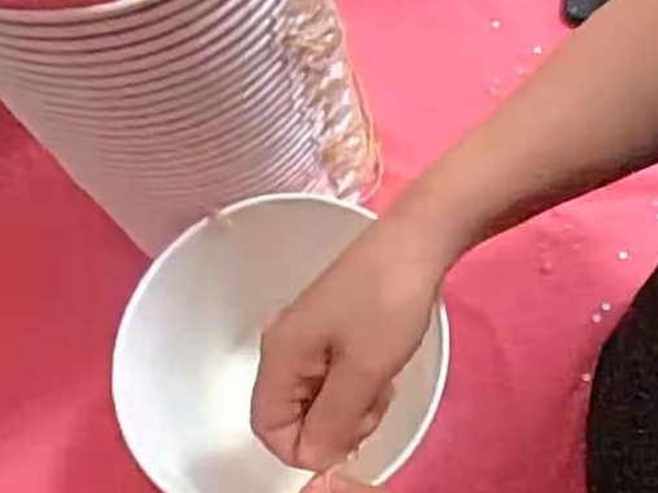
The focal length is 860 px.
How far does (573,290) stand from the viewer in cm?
55.7

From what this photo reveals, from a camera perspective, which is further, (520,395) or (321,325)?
(520,395)

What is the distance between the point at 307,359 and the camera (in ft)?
1.212

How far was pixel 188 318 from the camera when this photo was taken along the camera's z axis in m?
0.465

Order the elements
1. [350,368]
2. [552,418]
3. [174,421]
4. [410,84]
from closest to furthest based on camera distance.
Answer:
1. [350,368]
2. [174,421]
3. [552,418]
4. [410,84]

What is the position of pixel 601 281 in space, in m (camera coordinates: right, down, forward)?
(0.182, 0.023, 0.556)

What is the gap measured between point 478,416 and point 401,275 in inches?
7.92

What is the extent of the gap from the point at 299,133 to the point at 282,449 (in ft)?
0.543

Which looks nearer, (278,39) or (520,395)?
(278,39)

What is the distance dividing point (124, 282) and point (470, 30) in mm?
304

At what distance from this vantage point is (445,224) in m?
0.369

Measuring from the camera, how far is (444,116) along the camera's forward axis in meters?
0.615

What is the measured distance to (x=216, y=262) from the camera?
1.526 ft

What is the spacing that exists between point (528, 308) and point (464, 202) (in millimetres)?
208

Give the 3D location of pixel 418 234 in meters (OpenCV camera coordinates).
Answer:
(0.039, -0.005, 0.369)

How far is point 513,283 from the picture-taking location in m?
0.562

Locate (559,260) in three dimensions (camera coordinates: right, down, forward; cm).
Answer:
(15.5, 0.9, 56.4)

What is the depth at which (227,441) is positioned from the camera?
1.599 ft

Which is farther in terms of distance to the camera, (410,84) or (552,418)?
(410,84)

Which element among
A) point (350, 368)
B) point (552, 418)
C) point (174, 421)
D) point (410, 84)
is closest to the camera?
point (350, 368)

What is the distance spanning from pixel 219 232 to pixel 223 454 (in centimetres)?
12.5

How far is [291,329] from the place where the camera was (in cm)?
36.8

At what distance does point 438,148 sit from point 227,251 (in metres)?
0.211
